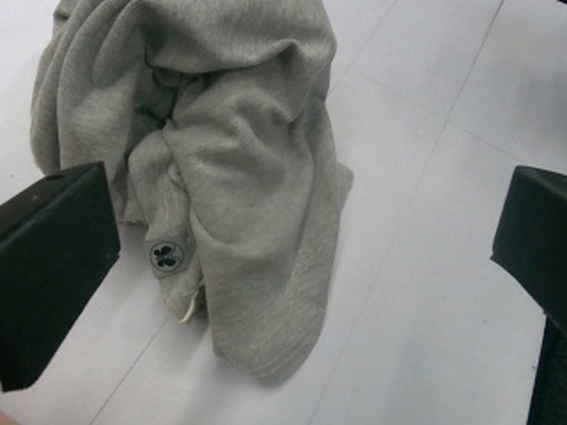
cloth visible? Answer yes or no.
yes
Where in the image do you see the small round tag, and how far from the camera (in inches)?
(165, 257), 7.3 in
Distance of the spot at pixel (419, 130) from the lens?
11.9 in
depth check: the spot at pixel (18, 27) beyond the spot at pixel (75, 241)? Answer yes or no.
yes
